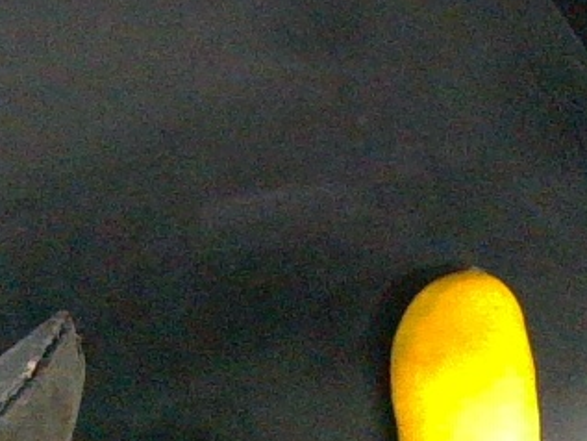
Of the two, the yellow-orange mango at (467, 414) and the spot at (250, 291), the one nearest the camera is the yellow-orange mango at (467, 414).
The spot at (447, 390) lies at a distance from the yellow-orange mango at (467, 414) of about 13mm.
The spot at (212, 201) is at a depth of 412mm.
Of the spot at (156, 214) and the spot at (447, 390), the lower depth value goes to the spot at (447, 390).
In camera coordinates, the spot at (410, 252) has a depth of 388mm.
In the real scene, the spot at (410, 252) and the spot at (430, 371) are separated by 82mm, point to point.
Of the pair the spot at (215, 275) and the spot at (430, 371), the one farther out is the spot at (215, 275).
